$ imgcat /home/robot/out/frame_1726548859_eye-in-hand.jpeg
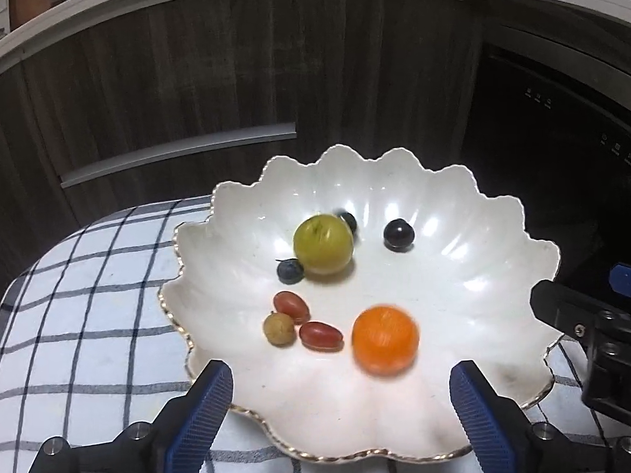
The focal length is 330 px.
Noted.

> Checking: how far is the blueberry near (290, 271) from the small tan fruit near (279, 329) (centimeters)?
approx. 6.0 centimetres
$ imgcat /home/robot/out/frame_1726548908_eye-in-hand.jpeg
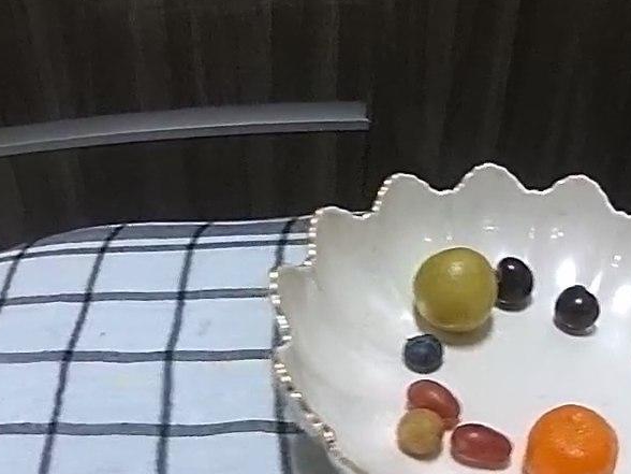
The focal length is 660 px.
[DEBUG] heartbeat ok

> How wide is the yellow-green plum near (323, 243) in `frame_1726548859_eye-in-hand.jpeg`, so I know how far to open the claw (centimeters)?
approx. 4.6 centimetres
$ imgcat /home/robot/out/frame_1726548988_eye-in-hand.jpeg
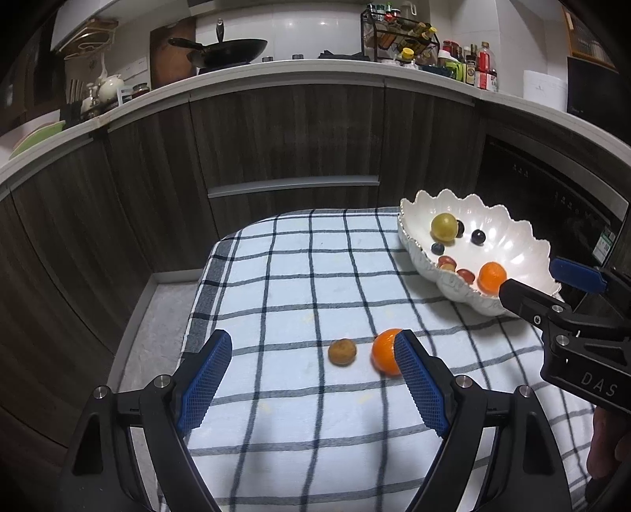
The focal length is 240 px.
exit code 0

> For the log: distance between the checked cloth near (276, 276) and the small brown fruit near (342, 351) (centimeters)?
approx. 14.8 centimetres
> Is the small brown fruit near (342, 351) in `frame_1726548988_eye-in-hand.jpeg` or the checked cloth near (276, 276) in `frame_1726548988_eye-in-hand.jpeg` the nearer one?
the small brown fruit
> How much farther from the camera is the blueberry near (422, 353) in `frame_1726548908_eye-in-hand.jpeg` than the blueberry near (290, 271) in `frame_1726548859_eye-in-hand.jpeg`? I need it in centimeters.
8.7 centimetres
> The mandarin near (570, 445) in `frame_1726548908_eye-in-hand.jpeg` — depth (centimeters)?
approx. 27.8 centimetres
